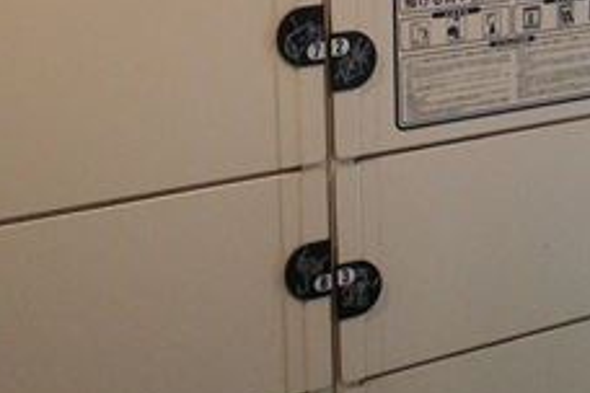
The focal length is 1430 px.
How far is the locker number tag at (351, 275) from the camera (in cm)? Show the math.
Opposite edges: (287, 258), (378, 302)
Physical span ~ 11.6 cm
Span in pixels = sqrt((378 - 287)**2 + (302 - 258)**2) = 101 px
Depth = focal length * physical span / span in pixels = 1430 * 11.6 / 101 = 164.2 cm
